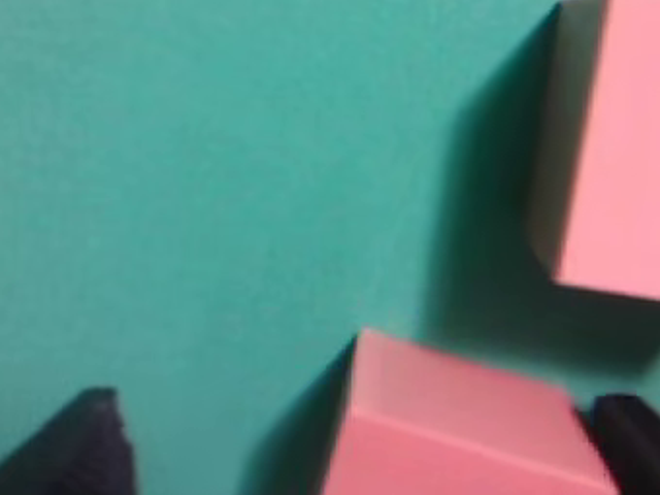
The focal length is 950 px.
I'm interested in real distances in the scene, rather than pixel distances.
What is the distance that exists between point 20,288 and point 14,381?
1.4 centimetres

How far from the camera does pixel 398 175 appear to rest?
126mm

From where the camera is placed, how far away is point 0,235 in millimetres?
133

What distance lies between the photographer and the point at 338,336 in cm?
13.3

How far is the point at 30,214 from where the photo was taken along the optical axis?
132mm

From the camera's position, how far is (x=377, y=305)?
131 millimetres

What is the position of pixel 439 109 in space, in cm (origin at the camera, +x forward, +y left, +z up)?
(12.4, -1.4, 1.8)

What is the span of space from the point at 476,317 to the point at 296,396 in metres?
0.028

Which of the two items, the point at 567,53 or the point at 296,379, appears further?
the point at 296,379

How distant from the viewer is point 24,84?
128 millimetres

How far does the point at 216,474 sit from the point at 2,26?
6.8 centimetres

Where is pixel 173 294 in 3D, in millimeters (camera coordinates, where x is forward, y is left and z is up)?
(133, 22, -6)

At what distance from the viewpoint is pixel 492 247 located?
0.128 m

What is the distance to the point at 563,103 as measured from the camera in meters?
0.108

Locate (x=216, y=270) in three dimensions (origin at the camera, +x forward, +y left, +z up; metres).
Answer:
(0.132, 0.016, -0.003)

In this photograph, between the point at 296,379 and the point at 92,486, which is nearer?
the point at 92,486

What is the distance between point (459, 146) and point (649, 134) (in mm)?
34

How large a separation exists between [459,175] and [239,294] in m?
0.034

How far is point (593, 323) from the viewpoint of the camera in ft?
0.423

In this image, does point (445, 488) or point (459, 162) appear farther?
point (459, 162)

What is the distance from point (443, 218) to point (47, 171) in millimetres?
54
